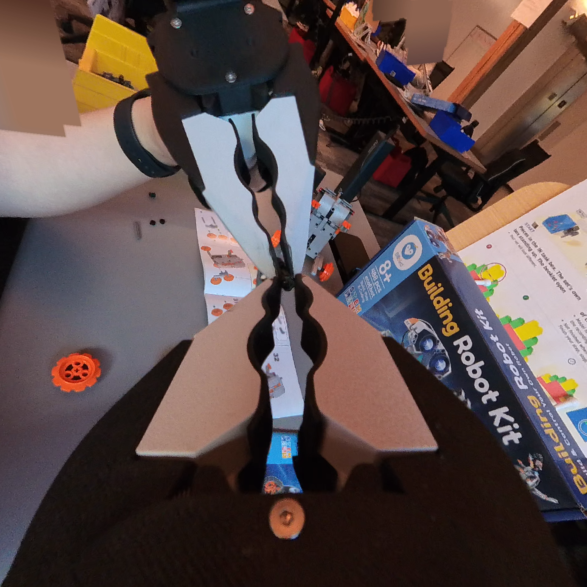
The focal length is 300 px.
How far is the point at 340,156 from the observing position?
301.7cm

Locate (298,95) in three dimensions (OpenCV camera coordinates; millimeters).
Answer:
(3, -108, 173)

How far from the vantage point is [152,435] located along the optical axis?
6.6 centimetres

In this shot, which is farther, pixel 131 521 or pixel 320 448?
pixel 320 448

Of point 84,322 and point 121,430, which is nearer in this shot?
point 121,430

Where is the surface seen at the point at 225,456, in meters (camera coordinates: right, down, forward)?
(-0.015, 0.036, 0.066)

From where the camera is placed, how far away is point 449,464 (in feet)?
0.197

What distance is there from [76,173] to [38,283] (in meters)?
0.140

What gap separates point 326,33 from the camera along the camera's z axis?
3.002 metres

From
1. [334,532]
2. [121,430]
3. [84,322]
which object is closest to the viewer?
[334,532]

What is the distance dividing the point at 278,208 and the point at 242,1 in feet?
0.377

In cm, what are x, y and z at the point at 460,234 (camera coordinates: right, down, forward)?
(25.3, -8.7, 46.7)

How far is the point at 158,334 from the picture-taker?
0.372 metres

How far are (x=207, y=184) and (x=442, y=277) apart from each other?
285 mm

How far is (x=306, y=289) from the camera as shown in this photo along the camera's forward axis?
0.123 m

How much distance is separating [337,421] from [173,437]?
0.037m

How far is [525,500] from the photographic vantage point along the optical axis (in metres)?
0.055

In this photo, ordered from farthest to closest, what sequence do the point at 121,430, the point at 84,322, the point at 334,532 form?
the point at 84,322, the point at 121,430, the point at 334,532

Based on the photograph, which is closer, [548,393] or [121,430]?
[121,430]

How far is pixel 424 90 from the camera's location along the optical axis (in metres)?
2.409

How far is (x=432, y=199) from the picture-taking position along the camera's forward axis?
3.134 m

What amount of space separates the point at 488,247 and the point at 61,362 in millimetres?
538

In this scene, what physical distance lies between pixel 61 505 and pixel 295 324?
0.442 metres
